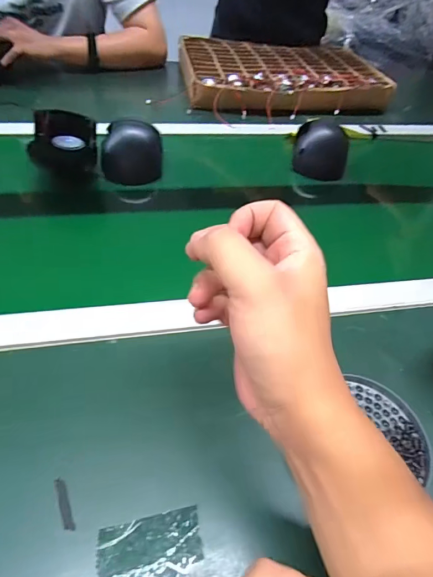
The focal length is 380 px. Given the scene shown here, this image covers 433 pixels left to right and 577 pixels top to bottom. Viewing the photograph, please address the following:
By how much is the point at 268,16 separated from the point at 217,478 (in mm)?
1167

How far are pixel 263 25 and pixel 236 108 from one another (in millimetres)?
520

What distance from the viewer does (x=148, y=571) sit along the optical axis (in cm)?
26.2

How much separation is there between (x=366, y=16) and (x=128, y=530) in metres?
1.96

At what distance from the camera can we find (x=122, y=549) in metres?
0.27

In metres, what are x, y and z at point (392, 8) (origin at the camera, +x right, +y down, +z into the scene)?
(0.711, -1.130, 1.521)

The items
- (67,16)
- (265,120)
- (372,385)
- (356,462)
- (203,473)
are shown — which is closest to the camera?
(356,462)

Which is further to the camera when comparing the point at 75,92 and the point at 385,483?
the point at 75,92

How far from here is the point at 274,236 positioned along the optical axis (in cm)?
22.6

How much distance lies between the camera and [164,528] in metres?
0.28

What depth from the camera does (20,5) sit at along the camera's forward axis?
0.85 metres

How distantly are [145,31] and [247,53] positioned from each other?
0.24 meters

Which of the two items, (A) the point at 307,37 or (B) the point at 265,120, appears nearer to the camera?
(B) the point at 265,120

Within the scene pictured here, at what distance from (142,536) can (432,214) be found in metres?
1.06

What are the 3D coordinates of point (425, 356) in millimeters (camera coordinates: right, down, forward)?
(216, 71, 390)

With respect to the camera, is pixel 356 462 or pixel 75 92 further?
pixel 75 92

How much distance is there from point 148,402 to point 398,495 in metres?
0.40

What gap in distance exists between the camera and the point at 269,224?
0.751 feet

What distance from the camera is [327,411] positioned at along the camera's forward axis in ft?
0.59

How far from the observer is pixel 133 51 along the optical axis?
2.901 ft

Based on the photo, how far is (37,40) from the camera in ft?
2.54

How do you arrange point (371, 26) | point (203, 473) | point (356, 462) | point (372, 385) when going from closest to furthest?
point (356, 462) → point (372, 385) → point (203, 473) → point (371, 26)

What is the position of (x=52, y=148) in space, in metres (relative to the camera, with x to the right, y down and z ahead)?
(-0.239, -0.203, 0.550)
